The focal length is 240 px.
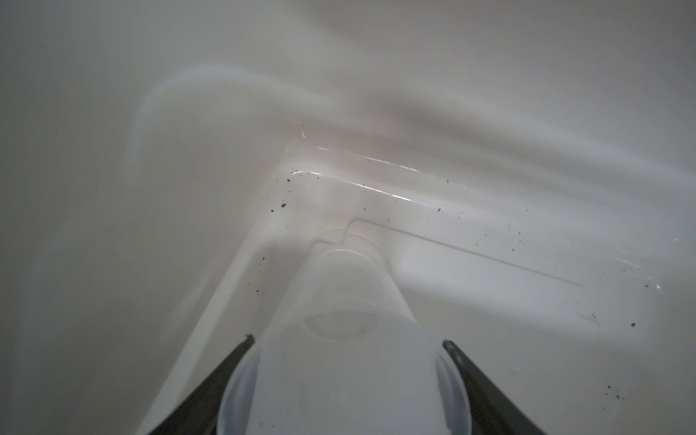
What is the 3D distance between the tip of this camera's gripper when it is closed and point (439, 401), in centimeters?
3.9

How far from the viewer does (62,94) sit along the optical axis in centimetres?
15.2

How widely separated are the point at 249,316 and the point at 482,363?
16.9cm

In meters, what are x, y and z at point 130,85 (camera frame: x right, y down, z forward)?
(-0.135, -0.076, 0.152)

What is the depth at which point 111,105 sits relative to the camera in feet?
0.502

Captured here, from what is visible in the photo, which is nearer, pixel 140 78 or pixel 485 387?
pixel 485 387

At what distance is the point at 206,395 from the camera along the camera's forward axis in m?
0.067

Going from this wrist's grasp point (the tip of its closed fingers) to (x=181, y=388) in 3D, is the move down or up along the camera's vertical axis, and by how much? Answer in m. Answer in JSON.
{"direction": "down", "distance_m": 0.064}

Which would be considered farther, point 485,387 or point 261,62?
point 261,62

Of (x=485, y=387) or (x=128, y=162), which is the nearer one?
(x=485, y=387)

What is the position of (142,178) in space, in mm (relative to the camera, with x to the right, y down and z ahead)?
(-133, -23, 158)

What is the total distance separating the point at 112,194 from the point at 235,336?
0.393 feet

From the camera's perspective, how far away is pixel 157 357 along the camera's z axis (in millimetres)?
172

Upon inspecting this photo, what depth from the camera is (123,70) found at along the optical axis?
151mm

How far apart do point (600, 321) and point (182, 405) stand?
0.813ft

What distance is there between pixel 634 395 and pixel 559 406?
57mm

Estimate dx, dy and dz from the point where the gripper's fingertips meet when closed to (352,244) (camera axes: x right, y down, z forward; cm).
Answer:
(0.5, -3.3, 7.0)

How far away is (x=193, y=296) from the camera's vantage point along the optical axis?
16.8 centimetres

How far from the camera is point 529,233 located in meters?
0.164

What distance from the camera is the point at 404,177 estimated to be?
0.160m

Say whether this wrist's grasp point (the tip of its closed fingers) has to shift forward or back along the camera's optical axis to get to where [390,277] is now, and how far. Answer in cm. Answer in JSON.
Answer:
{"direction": "forward", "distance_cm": 7.3}

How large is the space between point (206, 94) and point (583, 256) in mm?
269

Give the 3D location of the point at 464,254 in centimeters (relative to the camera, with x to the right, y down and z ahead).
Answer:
(8.0, 2.4, 16.6)

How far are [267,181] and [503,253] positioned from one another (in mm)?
165

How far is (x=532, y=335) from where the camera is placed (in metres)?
0.172
